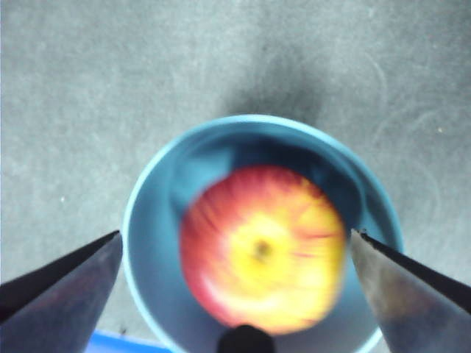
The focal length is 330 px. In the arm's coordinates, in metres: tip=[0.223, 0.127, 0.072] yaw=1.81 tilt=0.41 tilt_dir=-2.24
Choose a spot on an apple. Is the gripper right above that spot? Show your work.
Apple: at (263, 249)
Where the gripper would land: (241, 239)
Error right in the picture ≈ 0.009 m
Error up in the picture ≈ -0.003 m
Picture right, in the arm's axes = (cos(yaw), sin(yaw)) = (cos(1.81), sin(1.81)) = (-0.237, 0.972)
Picture up, in the arm's axes = (-sin(yaw), cos(yaw)) = (-0.972, -0.237)
Move = error right * picture right + error up * picture up = 0.009 * (-0.237, 0.972) + (-0.003) * (-0.972, -0.237) = (0.001, 0.009) m
Goal = tip + move = (0.223, 0.127) + (0.001, 0.009) = (0.224, 0.136) m
Length of the move = sqrt(0.001^2 + 0.009^2) = 0.009 m
Lined up (within 0.02 m)? 0.009 < 0.02, so yes
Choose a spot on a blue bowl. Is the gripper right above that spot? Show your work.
Blue bowl: at (151, 220)
Where the gripper would land: (241, 239)
Error right in the picture ≈ -0.051 m
Error up in the picture ≈ 0.001 m
Picture right, in the arm's axes = (cos(yaw), sin(yaw)) = (cos(1.81), sin(1.81)) = (-0.237, 0.972)
Picture up, in the arm's axes = (-sin(yaw), cos(yaw)) = (-0.972, -0.237)
Move = error right * picture right + error up * picture up = -0.051 * (-0.237, 0.972) + 0.001 * (-0.972, -0.237) = (0.011, -0.050) m
Goal = tip + move = (0.223, 0.127) + (0.011, -0.050) = (0.234, 0.077) m
Length of the move = sqrt(0.011^2 + (-0.050)^2) = 0.051 m
Lined up (within 0.02 m)? 0.051 >= 0.02, so no
